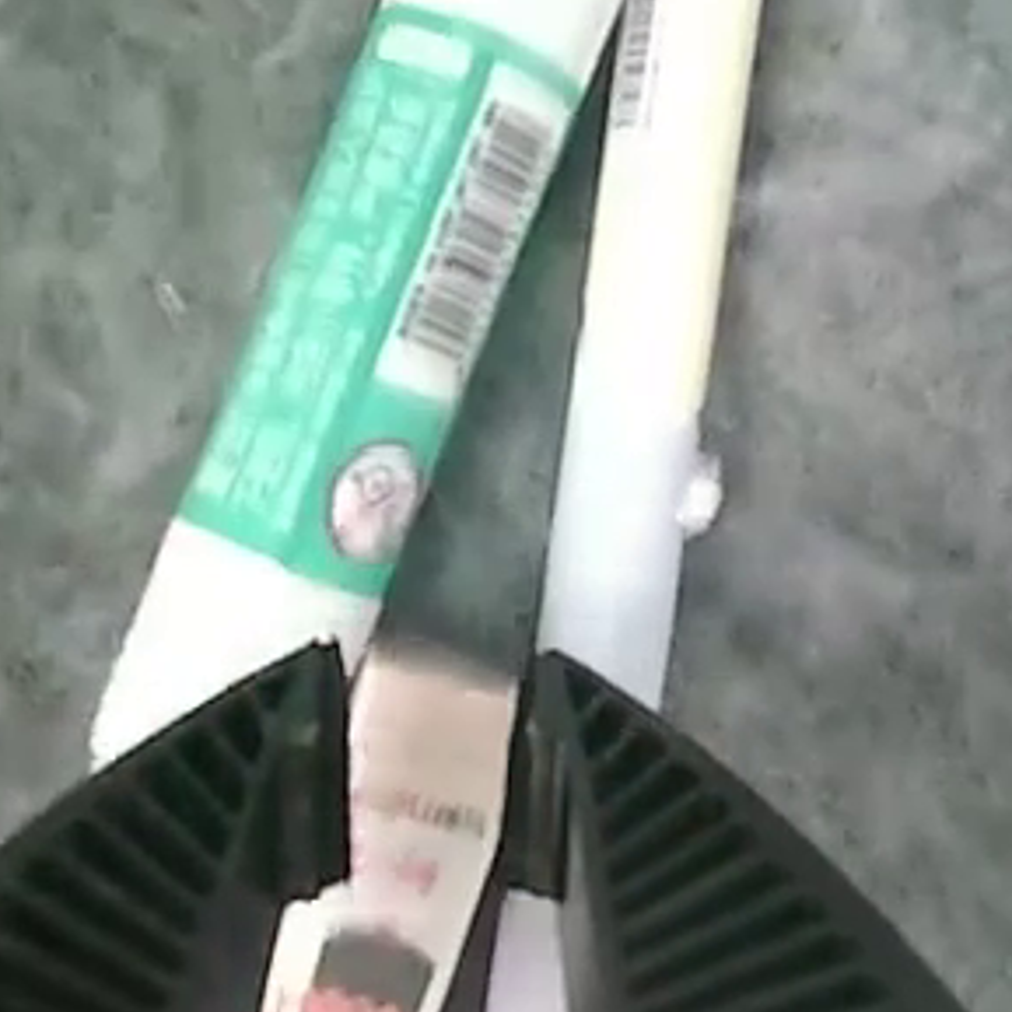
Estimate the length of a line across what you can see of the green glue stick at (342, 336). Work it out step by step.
Real span ≈ 1.9 cm
Edge pixels: (262, 304), (464, 385)
Span in the image = √((464 − 262)² + (385 − 304)²) = 218 px
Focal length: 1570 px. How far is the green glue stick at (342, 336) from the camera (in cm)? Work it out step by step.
Distance = focal length × real span / span in the image = 1570 × 1.9 / 218 = 13.7 cm
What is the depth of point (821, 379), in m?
0.151
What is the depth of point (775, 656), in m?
0.152
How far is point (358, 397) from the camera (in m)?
0.134
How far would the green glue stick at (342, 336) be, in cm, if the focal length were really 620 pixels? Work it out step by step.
Distance = focal length × real span / span in the image = 620 × 1.9 / 218 = 5.4 cm
